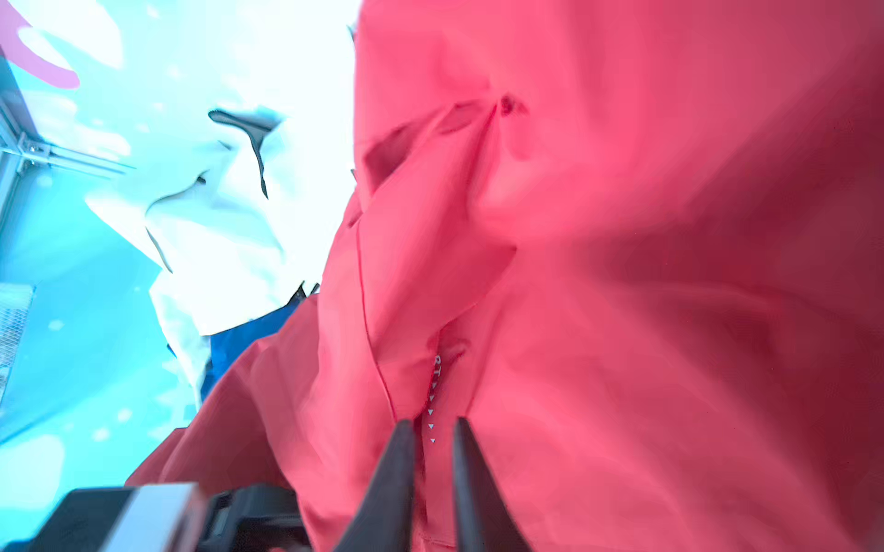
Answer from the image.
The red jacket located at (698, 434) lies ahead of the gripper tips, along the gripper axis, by 0.8 in.
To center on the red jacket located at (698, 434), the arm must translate right.
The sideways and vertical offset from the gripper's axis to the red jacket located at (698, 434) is 4.1 in right and 0.9 in down.
